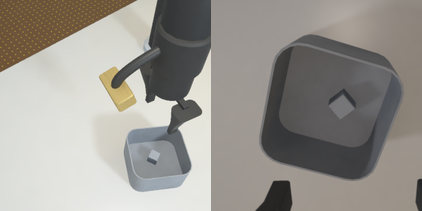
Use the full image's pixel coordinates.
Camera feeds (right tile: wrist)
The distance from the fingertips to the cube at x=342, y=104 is 140 millimeters.
